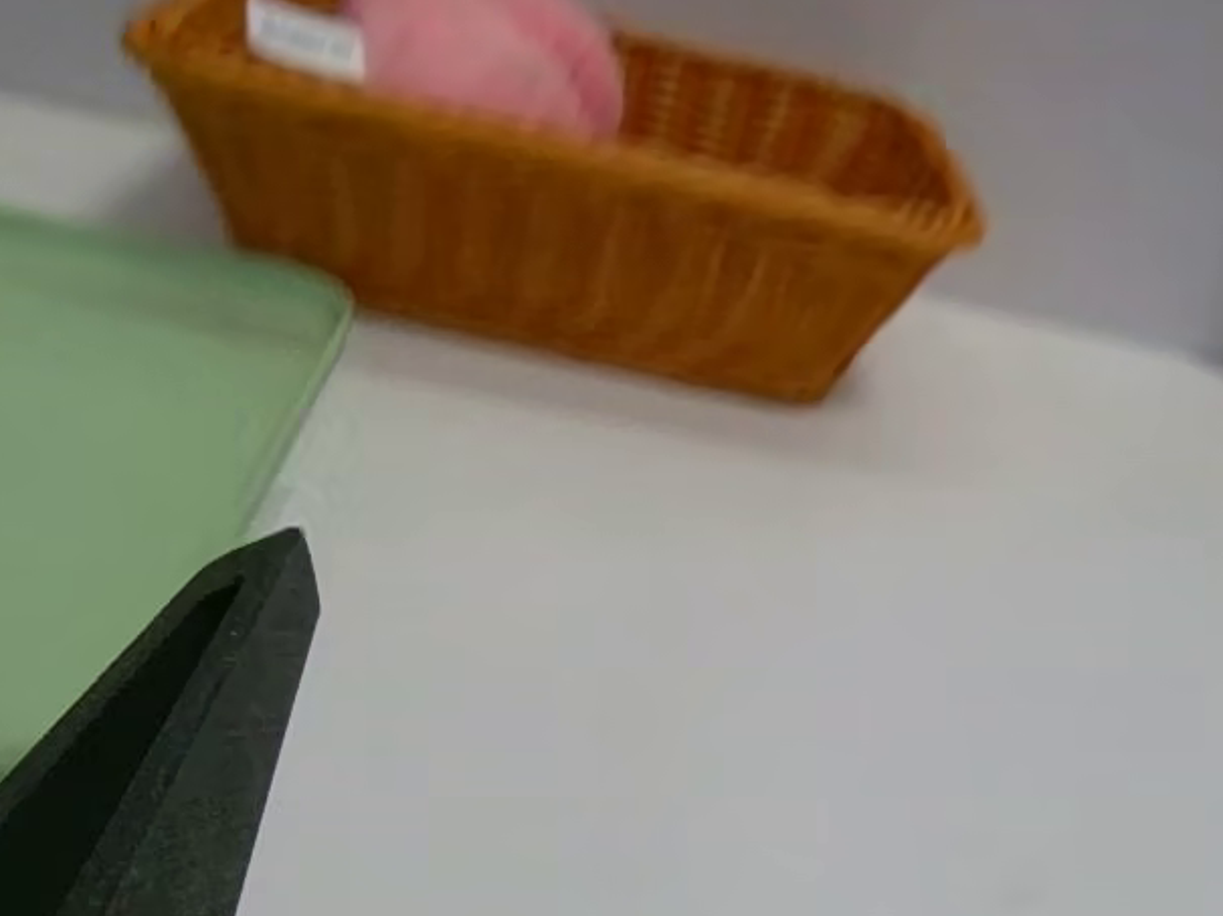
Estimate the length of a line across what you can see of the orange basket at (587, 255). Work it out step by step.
Physical span ≈ 25.5 cm
Opposite edges: (160, 94), (931, 270)
Span in pixels = √((931 - 160)² + (270 - 94)²) = 791 px
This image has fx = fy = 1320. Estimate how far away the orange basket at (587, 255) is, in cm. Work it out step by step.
Distance = focal length · physical span / span in pixels = 1320 · 25.5 / 791 = 42.6 cm
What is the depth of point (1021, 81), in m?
0.587
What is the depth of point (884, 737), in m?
0.338
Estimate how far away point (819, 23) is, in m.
0.569
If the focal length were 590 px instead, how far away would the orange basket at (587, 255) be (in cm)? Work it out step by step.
Distance = focal length · physical span / span in pixels = 590 · 25.5 / 791 = 19.0 cm
